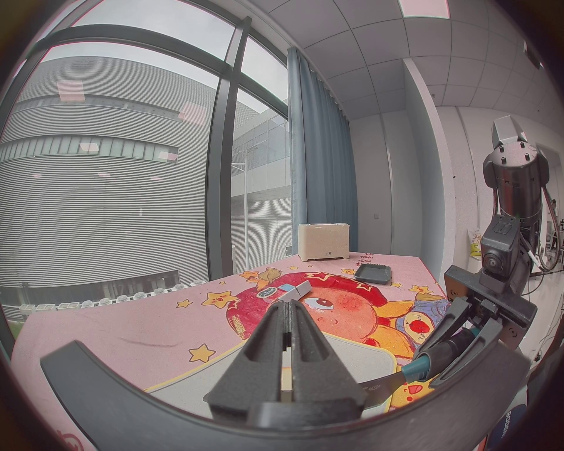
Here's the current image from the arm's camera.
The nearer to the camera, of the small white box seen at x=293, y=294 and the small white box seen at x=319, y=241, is the small white box seen at x=293, y=294.
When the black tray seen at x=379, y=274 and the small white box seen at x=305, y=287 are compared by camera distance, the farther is the black tray.
